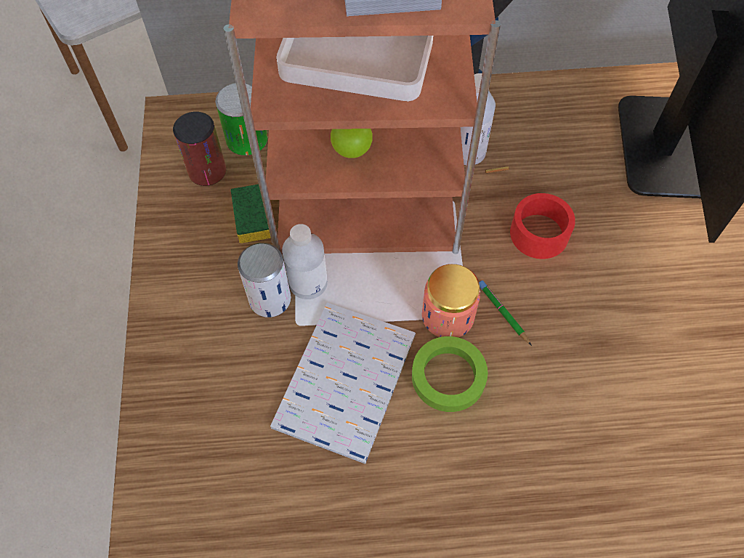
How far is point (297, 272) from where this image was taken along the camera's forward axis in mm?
1134

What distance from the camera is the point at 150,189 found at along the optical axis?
1.31 meters

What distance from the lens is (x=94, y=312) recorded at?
2074 mm

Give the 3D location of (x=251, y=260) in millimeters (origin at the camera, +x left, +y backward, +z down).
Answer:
(173, -1102, -27)

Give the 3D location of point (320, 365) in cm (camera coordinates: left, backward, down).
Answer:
(7.8, -114.2, 13.0)

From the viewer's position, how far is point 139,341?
1.17 meters

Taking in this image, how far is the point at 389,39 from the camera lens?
1029 millimetres

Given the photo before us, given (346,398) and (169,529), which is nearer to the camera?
(169,529)

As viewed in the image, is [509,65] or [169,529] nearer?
[169,529]

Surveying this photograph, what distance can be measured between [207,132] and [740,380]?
2.959 ft

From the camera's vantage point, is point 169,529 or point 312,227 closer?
point 169,529

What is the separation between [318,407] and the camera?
3.644 feet

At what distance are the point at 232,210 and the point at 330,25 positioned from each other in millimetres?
524

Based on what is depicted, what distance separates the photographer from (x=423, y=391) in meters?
1.11

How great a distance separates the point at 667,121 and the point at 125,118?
5.615 feet

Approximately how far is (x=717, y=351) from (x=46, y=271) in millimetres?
1740

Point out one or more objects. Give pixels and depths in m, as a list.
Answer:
- sponge [249,213]: 1.249 m
- pen [503,311]: 1.185 m

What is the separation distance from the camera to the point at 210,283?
4.011 feet
